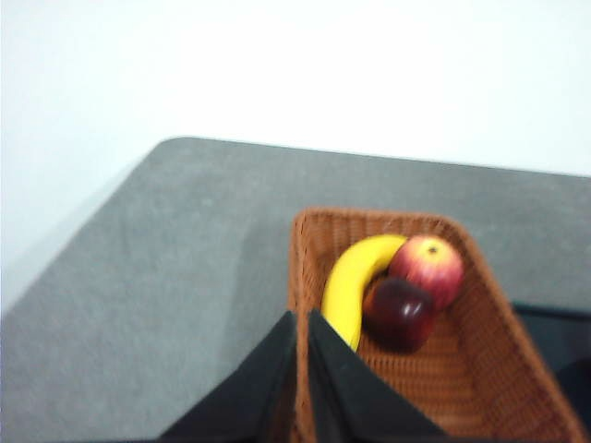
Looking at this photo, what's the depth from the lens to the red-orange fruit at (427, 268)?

390 millimetres.

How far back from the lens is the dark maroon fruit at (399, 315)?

354 millimetres.

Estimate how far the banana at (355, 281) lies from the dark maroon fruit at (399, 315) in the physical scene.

59 millimetres.

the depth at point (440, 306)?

402 millimetres.

